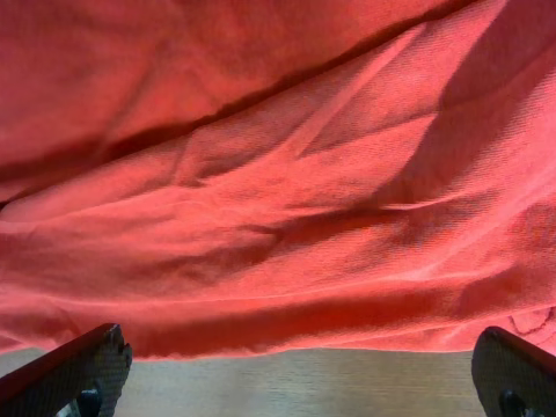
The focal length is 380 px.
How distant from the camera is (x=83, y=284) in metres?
0.238

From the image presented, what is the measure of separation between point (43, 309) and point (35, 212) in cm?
9.5

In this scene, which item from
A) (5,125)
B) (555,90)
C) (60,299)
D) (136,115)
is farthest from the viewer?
(60,299)

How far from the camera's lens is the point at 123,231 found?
8.41 inches

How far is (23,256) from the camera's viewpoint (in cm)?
24.8

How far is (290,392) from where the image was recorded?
0.843 feet

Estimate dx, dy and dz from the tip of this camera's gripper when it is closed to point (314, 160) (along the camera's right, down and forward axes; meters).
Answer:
(0.010, -0.055, 0.066)

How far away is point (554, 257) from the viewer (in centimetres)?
14.8

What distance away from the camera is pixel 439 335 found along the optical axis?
183 millimetres

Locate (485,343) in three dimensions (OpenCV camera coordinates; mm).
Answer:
(50, 33, 88)

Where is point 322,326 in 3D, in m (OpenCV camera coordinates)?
(0.024, 0.064, 0.202)

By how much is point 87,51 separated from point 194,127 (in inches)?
2.31

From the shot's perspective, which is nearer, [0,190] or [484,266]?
[484,266]

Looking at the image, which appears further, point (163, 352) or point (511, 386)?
point (163, 352)

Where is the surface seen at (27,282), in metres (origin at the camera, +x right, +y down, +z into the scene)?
(-0.161, 0.047, 0.251)

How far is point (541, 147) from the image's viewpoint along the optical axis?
130 mm

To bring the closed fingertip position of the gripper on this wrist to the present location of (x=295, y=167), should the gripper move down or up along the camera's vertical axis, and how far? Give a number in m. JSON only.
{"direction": "up", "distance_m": 0.053}

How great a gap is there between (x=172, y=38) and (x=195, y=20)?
0.045 ft

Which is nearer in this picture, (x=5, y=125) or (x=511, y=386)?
(x=511, y=386)

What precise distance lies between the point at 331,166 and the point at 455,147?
0.163ft

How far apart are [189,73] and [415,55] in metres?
0.093

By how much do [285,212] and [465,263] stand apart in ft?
0.279

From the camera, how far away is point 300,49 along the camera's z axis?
0.474 ft

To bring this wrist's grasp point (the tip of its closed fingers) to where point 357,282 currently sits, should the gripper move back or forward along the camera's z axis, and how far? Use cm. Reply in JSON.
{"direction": "forward", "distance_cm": 8.4}

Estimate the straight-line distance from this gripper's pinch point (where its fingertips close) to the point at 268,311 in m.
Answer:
0.127

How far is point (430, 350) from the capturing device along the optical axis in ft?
0.624

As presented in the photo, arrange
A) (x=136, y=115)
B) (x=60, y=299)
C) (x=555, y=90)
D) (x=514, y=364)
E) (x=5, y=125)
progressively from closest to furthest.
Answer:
(x=514, y=364), (x=555, y=90), (x=136, y=115), (x=5, y=125), (x=60, y=299)
